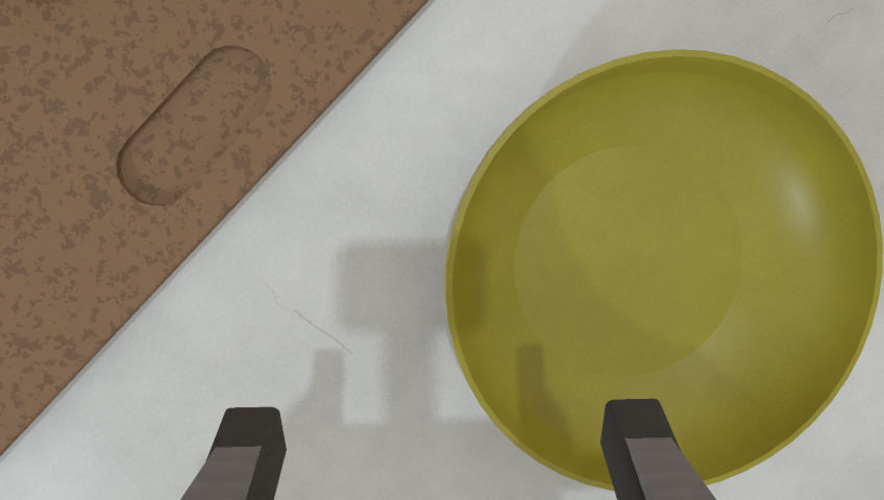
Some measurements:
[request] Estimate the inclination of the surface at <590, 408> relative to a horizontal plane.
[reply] 36°
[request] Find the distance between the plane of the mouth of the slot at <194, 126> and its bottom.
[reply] 0.003 m
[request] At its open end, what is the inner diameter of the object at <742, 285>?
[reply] 0.112 m
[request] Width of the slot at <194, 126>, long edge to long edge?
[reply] 0.020 m
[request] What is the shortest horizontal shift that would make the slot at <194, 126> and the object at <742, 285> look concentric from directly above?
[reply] 0.127 m
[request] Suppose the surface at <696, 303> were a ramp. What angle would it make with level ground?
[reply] 0°
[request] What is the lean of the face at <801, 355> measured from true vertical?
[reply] 32°
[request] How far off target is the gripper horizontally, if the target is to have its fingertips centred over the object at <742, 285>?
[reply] 0.065 m
